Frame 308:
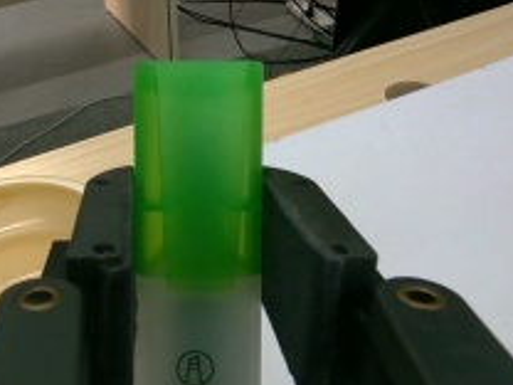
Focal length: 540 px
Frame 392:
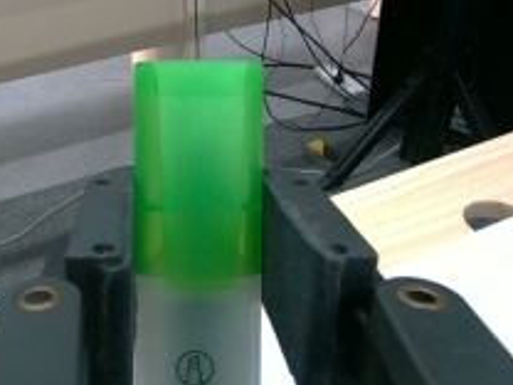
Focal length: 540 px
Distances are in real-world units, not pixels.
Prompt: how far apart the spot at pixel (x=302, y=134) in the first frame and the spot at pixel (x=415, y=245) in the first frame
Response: 116 mm.

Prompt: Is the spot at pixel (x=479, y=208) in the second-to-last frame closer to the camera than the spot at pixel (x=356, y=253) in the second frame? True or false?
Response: False.

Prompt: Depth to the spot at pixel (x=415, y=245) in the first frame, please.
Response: 326 mm.

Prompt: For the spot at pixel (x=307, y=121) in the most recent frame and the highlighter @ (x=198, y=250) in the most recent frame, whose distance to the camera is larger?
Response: The spot at pixel (x=307, y=121) in the most recent frame.

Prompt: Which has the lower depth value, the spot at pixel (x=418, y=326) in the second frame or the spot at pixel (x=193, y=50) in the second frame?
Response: The spot at pixel (x=418, y=326) in the second frame.

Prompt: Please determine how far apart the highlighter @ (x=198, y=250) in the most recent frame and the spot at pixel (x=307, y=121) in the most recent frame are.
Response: 1762 mm.

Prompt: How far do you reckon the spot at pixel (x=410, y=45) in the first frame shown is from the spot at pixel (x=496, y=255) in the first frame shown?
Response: 280 mm.

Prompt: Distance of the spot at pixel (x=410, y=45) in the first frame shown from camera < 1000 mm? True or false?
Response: True.

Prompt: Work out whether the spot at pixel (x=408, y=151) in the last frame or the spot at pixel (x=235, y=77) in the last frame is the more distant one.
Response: The spot at pixel (x=408, y=151) in the last frame.

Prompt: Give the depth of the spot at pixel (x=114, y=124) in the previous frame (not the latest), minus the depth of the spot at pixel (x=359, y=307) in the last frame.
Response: 1466 mm.

